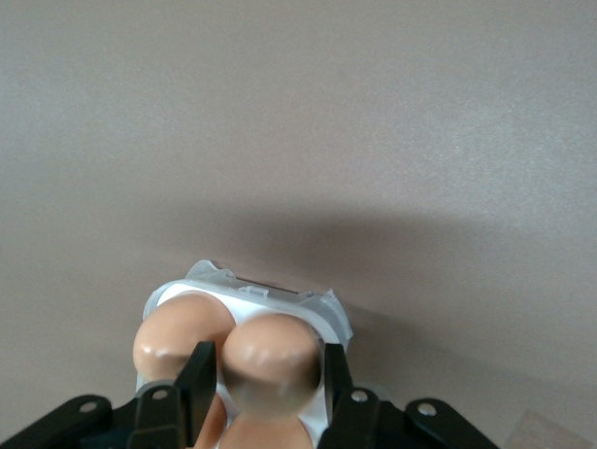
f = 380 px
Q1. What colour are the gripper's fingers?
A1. Black

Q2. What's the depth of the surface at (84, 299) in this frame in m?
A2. 0.242 m from the camera.

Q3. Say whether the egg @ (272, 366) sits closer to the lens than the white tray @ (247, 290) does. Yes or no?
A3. yes

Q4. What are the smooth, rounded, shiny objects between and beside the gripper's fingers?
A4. Eggs

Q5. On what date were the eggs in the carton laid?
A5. The photo can't tell us when the eggs were laid.

